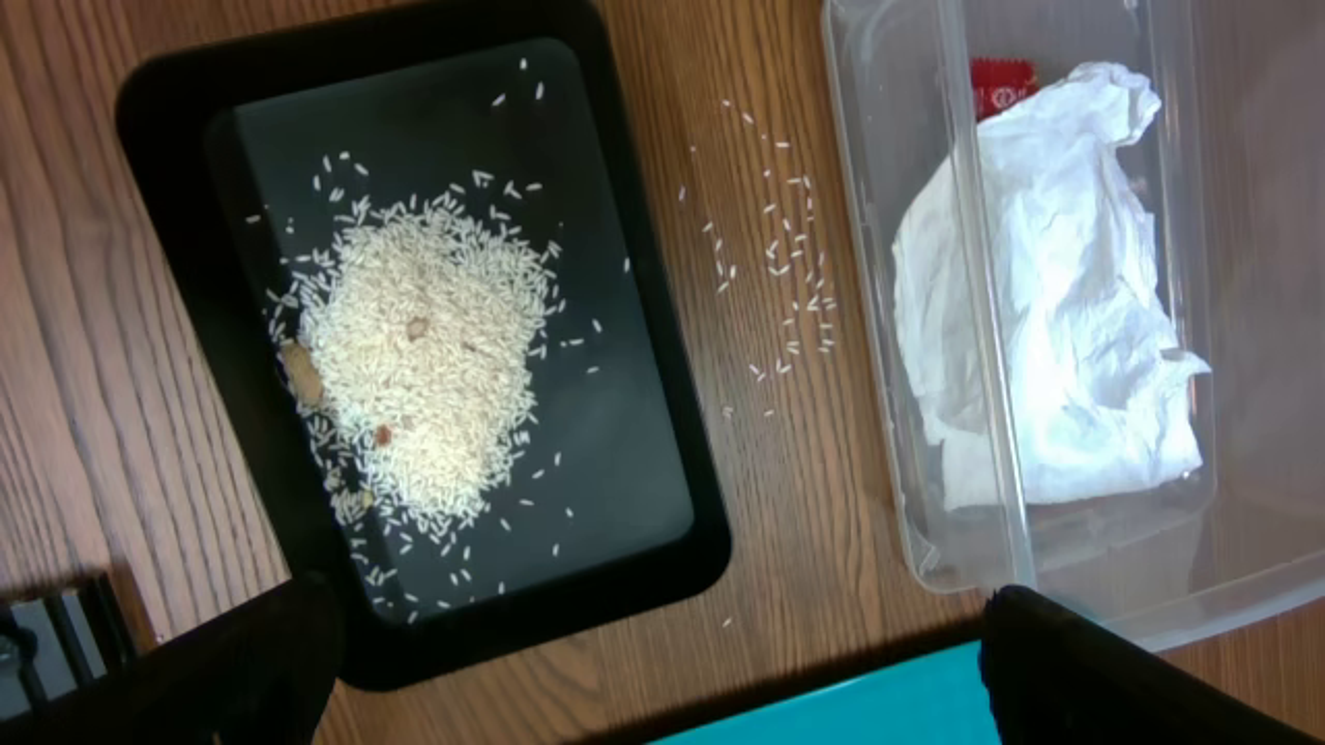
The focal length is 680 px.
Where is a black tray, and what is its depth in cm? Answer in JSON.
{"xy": [379, 83], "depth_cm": 29.1}
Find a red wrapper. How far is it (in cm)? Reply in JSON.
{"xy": [1005, 81], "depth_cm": 29.1}
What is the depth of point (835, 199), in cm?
33.3
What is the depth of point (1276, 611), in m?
0.280
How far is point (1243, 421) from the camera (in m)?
0.392
